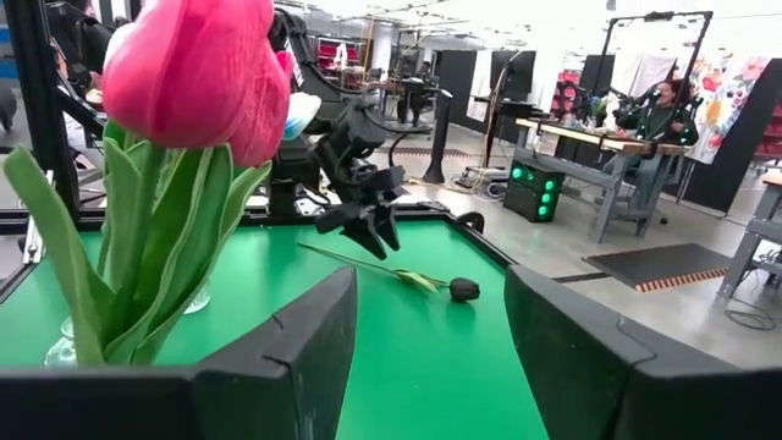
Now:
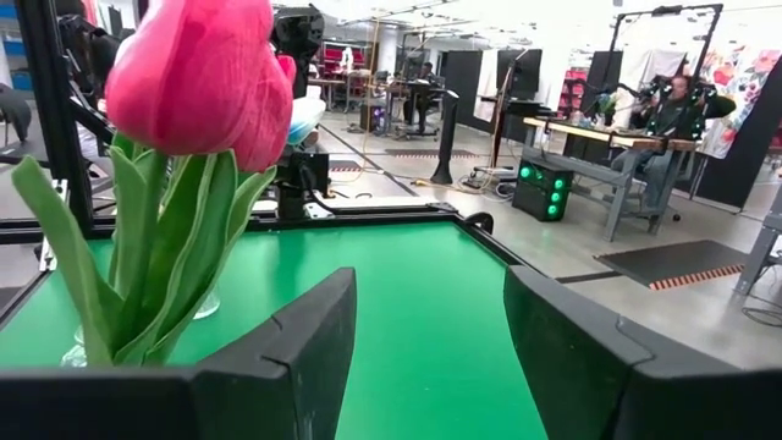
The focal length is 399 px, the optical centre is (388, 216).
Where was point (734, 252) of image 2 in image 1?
[718, 256]
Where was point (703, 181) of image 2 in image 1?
[690, 185]
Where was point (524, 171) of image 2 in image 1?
[516, 172]
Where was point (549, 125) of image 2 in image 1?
[541, 126]
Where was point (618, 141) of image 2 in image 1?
[609, 144]
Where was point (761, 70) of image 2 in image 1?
[749, 77]
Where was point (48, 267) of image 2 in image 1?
[31, 259]
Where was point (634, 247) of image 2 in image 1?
[622, 249]
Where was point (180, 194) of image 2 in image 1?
[175, 188]
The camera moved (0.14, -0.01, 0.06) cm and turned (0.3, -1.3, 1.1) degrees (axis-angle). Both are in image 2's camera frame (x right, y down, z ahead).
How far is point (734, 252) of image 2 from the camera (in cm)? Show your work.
Same point in image 1: (718, 256)
Lens distortion: small
Corrected for the turn = (718, 256) rotated by (-0.3, 1.3, -1.1) degrees = (734, 252)
Parallax in x = 734 - 734 = 0 px, too small to triangulate
Estimated depth ~ 326.9 cm
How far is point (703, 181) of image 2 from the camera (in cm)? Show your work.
Same point in image 1: (690, 185)
Lens distortion: small
Corrected for the turn = (690, 185) rotated by (-0.3, 1.3, -1.1) degrees = (704, 181)
Parallax in x = 704 - 703 = 1 px, too small to triangulate
Estimated depth ~ 486.6 cm
